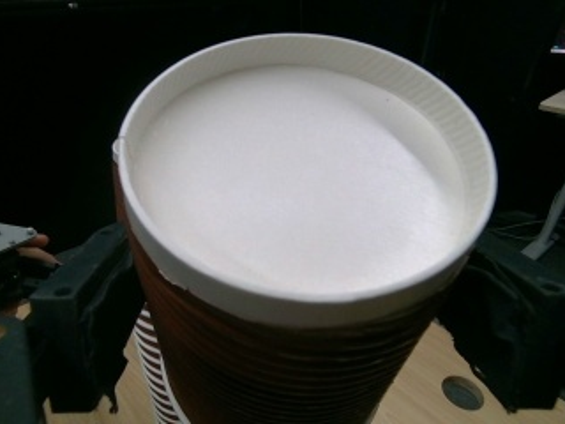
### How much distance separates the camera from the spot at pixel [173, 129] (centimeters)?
around 8.0 centimeters

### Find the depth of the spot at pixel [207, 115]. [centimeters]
around 8.4 centimeters

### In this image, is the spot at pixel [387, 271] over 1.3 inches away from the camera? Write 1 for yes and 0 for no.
1

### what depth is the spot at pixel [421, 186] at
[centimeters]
around 7.8 centimeters

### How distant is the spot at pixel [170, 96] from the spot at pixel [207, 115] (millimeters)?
around 9 millimeters

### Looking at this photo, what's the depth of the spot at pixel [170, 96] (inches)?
around 3.2 inches

